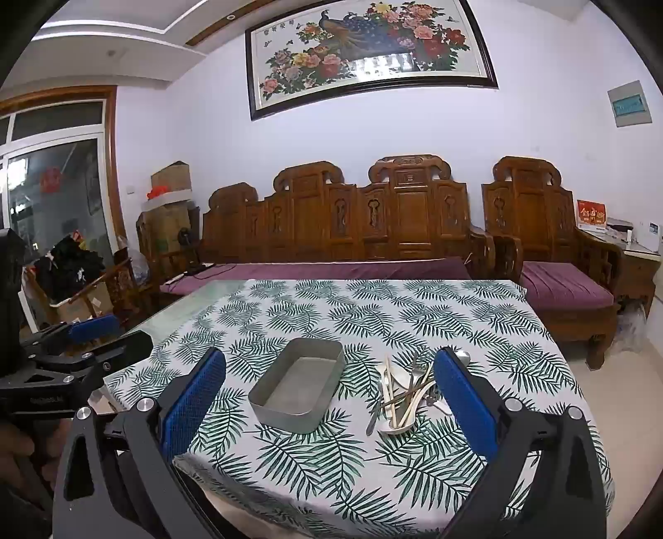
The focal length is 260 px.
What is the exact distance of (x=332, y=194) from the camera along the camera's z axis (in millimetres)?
1643

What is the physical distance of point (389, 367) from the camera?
473mm

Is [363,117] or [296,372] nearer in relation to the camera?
[296,372]

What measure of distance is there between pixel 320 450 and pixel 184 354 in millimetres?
488

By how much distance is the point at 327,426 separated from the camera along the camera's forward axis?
1.240ft

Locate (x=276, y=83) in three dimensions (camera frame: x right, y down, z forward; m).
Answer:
(-0.410, -1.501, 1.503)

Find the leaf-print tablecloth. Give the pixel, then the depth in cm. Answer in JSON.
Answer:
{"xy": [373, 315], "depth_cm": 71.6}

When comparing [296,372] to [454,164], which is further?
[454,164]

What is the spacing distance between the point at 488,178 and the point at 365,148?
2.717 feet

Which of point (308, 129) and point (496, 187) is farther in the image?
point (308, 129)

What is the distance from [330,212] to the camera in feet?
5.46

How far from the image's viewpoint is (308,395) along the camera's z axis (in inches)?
17.76

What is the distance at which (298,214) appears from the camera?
1747mm

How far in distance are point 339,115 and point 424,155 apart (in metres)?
0.63

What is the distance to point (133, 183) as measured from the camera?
179.9 centimetres

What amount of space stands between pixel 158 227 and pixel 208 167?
70.3 cm

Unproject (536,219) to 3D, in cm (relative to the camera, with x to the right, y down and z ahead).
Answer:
(128.5, -37.2, 116.9)

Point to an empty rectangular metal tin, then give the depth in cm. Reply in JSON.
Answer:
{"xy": [296, 384], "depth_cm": 48.4}

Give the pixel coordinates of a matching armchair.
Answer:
(555, 265)

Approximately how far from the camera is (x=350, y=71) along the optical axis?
4.329 ft
